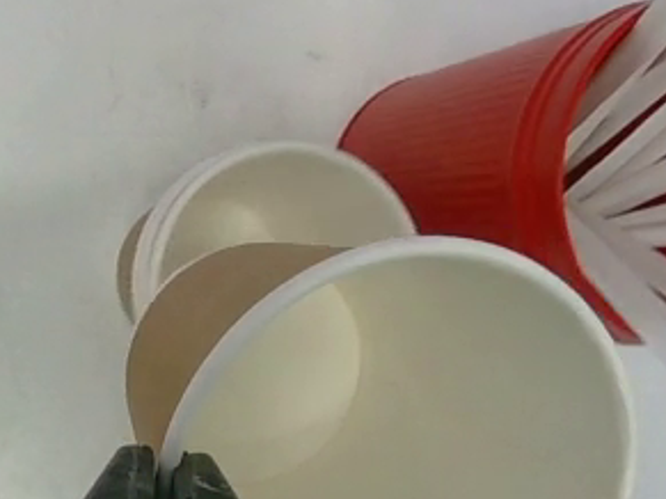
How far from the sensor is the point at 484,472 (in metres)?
0.186

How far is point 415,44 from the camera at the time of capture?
0.424 meters

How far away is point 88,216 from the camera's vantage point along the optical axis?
36.2cm

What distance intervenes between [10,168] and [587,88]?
0.689 feet

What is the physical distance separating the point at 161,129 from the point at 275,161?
115 millimetres

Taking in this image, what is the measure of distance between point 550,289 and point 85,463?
25.9 centimetres

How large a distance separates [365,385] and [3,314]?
19.2 cm

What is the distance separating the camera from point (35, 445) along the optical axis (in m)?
0.353

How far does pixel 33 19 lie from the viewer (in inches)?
13.82

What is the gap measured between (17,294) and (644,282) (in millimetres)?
227

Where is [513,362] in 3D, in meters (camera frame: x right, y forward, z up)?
(0.034, 0.179, -0.022)

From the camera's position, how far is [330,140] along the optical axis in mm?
407

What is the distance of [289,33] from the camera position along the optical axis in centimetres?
39.8

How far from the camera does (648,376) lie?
490mm

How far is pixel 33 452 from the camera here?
1.155 ft

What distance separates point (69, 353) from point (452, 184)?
16.5 cm

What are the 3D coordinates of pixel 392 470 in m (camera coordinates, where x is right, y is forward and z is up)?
(0.013, 0.199, -0.049)

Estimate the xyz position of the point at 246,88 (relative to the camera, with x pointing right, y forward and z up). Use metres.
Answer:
(-0.038, 0.390, 0.068)
